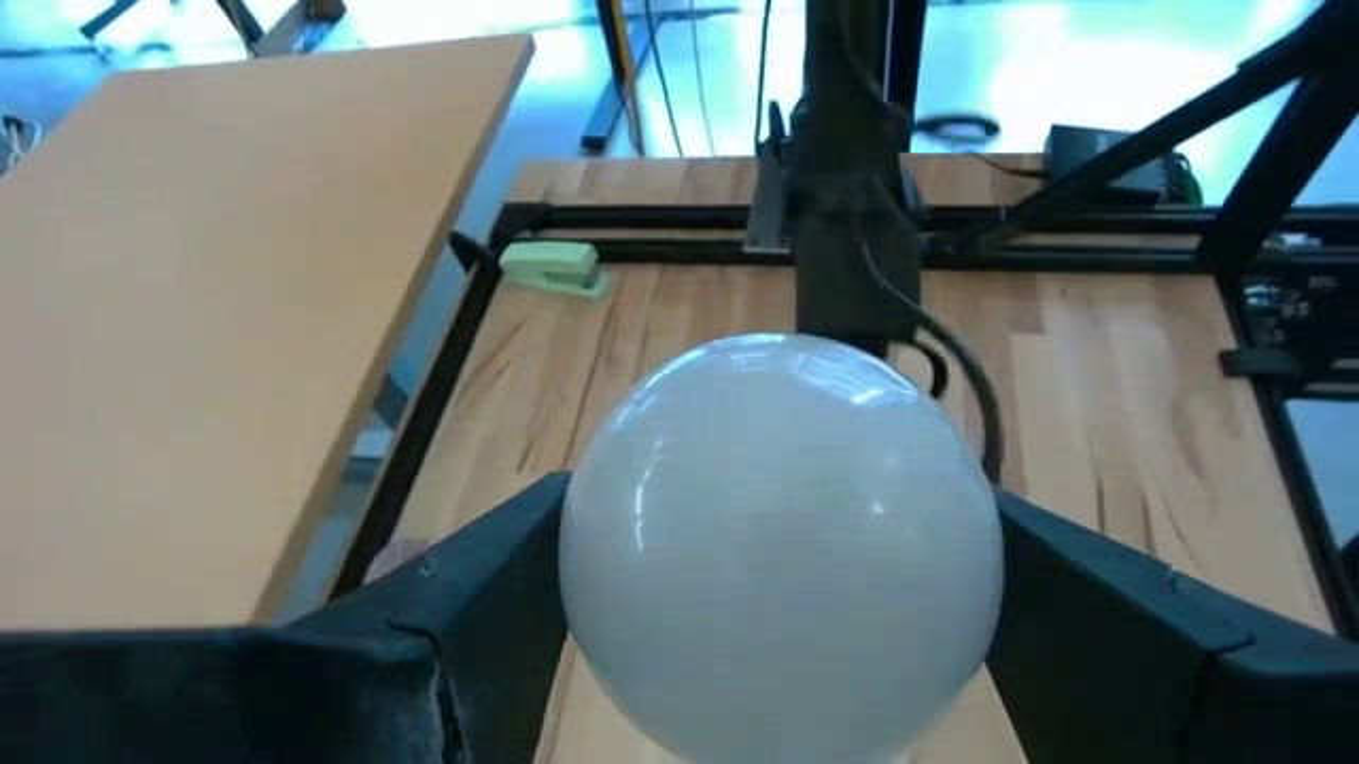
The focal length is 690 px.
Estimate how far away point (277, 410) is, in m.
0.623
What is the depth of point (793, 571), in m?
0.077
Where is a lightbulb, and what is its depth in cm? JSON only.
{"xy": [784, 540], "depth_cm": 7.7}
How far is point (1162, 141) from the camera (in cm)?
58.9
